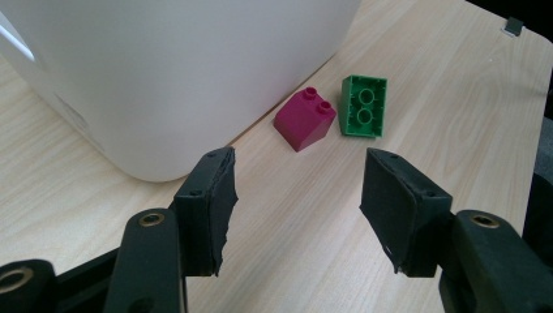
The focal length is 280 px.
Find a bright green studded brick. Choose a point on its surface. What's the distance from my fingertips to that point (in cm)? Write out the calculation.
Where the fingertips would meet: at (300, 175), depth ≈ 11.4 cm
Bright green studded brick: at (364, 106), depth ≈ 23.2 cm
Forward = object depth - fingertip depth = 23.2 - 11.4 = 11.8 cm
Right of the fingertips ≈ 6.3 cm
Down from the fingertips ≈ -4.9 cm
Total distance = √(forward² + right² + down²) = √(11.8² + 6.3² + (-4.9)²) = 14.2 cm
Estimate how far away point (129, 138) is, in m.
0.138
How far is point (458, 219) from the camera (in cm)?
6.9
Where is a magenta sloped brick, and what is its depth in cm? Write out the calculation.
Location: (304, 119)
Edges: (285, 138), (324, 100)
Apparent span = √((324 - 285)² + (138 - 100)²) = 54 px
Real span ≈ 4.1 cm
Distance = focal length × real span / apparent span = 280 × 4.1 / 54 = 21.3 cm
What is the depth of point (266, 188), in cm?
19.9
